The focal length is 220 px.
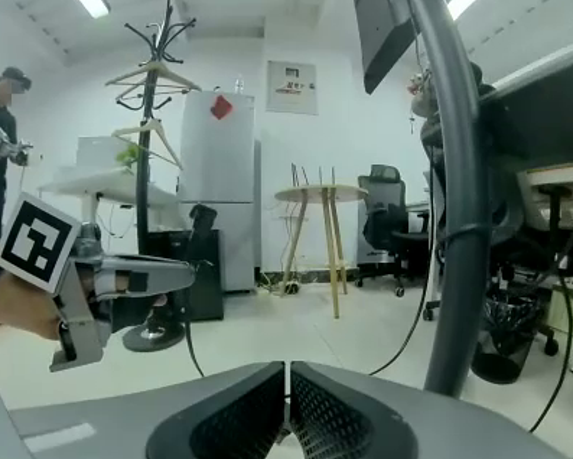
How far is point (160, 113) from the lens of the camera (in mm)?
1959

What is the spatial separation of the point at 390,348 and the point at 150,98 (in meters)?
1.504

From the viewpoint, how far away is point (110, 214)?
1.822m

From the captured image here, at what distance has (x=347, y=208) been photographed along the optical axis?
6.822ft

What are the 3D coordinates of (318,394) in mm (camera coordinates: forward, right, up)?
(73, 13, -67)

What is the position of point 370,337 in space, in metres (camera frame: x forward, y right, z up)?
(0.875, 0.383, -0.479)

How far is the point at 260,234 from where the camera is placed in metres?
1.911

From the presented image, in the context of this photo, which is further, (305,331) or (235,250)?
(235,250)

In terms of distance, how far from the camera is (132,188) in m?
1.086

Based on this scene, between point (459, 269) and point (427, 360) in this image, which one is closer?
point (459, 269)

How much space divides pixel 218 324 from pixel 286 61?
2.409 m

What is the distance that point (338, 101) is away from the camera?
2.037m

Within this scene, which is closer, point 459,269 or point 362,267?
point 459,269

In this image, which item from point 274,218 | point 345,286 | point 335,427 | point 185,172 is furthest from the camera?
point 274,218

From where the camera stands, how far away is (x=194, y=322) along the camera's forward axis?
3.407ft

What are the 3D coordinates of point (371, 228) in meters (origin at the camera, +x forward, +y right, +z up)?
(1.781, 0.718, 0.016)

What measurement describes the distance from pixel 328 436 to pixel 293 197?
4.443 ft

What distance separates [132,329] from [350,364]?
39.45 inches

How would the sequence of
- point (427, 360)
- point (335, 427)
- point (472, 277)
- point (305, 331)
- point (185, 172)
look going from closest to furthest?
point (335, 427) → point (472, 277) → point (427, 360) → point (305, 331) → point (185, 172)

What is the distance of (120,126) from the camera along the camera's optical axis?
195.7cm

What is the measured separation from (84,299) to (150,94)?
1064mm

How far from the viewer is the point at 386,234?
179.9cm

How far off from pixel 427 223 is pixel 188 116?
2142mm
